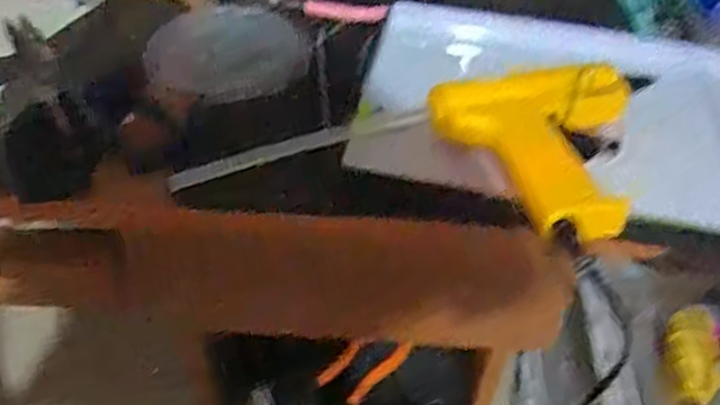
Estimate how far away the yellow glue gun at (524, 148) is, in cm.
39.4
